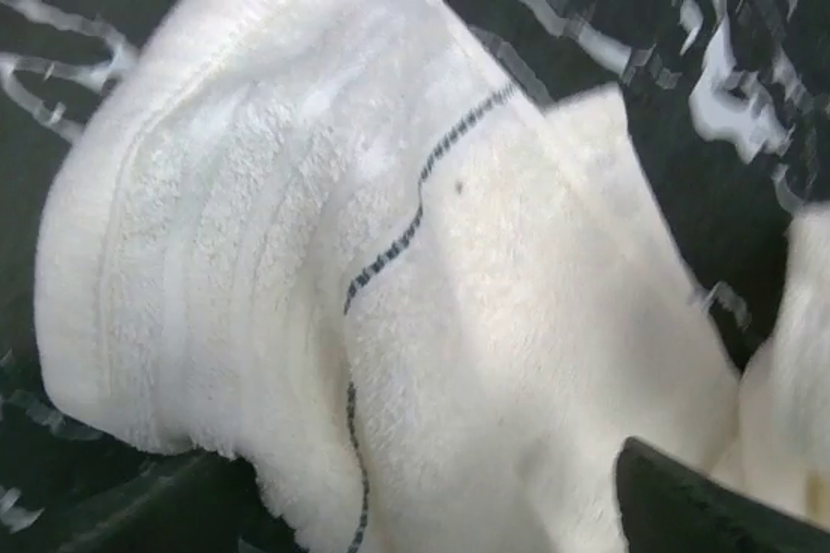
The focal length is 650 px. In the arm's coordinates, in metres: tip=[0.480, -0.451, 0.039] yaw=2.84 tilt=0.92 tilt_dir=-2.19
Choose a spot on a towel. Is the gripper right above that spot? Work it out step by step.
Towel: pixel (363, 280)
Spot straight below the gripper: (429, 447)
Error right in the image: about -0.021 m
Error up in the image: about 0.034 m
Image right, in the arm's axes = (cos(yaw), sin(yaw)) = (cos(2.84), sin(2.84)) = (-0.955, 0.297)
Image up, in the arm's axes = (-sin(yaw), cos(yaw)) = (-0.297, -0.955)
Move = error right * image right + error up * image up = -0.021 * (-0.955, 0.297) + 0.034 * (-0.297, -0.955) = (0.010, -0.039) m
Goal = tip + move = (0.480, -0.451) + (0.010, -0.039) = (0.490, -0.490) m
Length of the move = sqrt(0.010^2 + (-0.039)^2) = 0.040 m
Lined up (within 0.02 m)? 0.040 >= 0.02, so no
